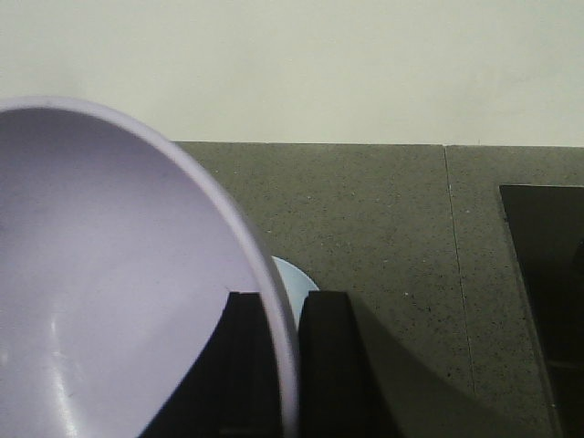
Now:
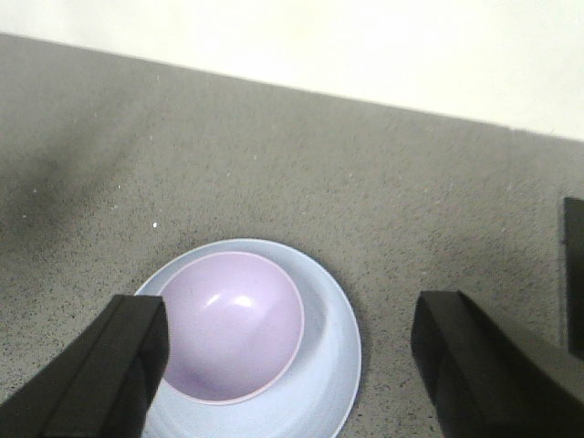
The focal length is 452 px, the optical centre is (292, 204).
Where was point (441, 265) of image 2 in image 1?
[400, 253]
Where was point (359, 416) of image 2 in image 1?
hidden
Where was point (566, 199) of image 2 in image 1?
[501, 187]
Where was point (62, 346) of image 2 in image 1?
hidden
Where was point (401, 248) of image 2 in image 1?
[362, 245]
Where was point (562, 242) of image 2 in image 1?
[505, 219]
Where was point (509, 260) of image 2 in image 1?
[460, 240]
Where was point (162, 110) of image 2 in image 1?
hidden
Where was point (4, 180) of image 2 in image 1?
out of view
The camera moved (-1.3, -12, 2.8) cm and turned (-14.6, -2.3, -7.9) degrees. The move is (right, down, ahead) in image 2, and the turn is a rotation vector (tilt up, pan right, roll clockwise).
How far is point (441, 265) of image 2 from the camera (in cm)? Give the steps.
Match in image 1: (400, 253)
Lens distortion: small
With the camera's turn undone = (400, 253) rotated by (14.6, 2.3, 7.9) degrees = (420, 153)
Parallax in y = 153 - 265 = -112 px
Pixels from centre = 153 - 204 = -51 px
Depth = (focal length × move down - pixels from centre × move ahead) / parallax = (452 × (-12) - (-51) × 2.8) / (-112) = (-5424 - (-142.8)) / (-112) = -5281.2 / (-112) = 47.2 cm
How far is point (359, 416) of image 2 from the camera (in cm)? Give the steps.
Match in image 1: hidden, so can't triangulate
Depth ≈ 38.2 cm
